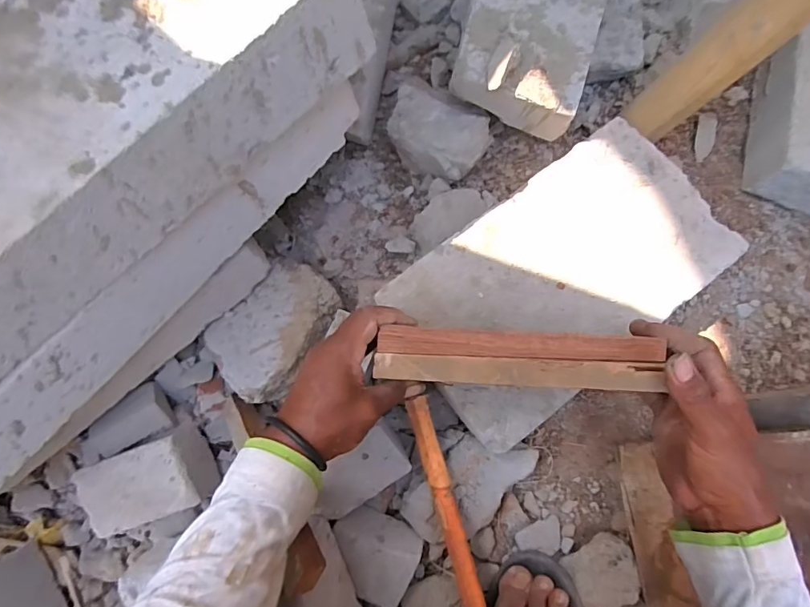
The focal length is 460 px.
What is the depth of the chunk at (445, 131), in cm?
53.0
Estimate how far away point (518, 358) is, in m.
0.345
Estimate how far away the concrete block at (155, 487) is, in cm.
48.6
